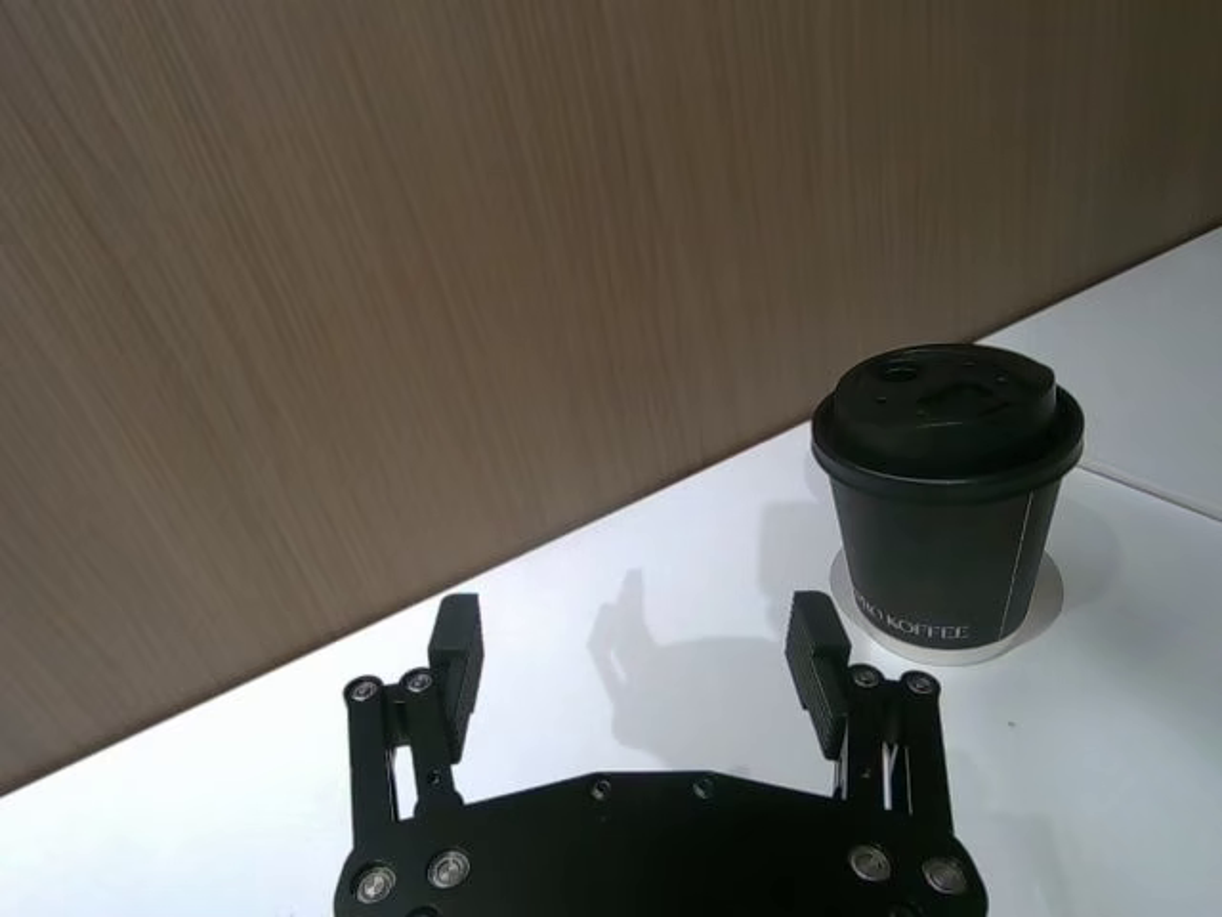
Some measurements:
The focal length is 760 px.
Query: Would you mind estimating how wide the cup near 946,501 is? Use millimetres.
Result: approximately 82 millimetres
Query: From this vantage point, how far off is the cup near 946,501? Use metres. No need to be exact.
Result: approximately 0.22 metres
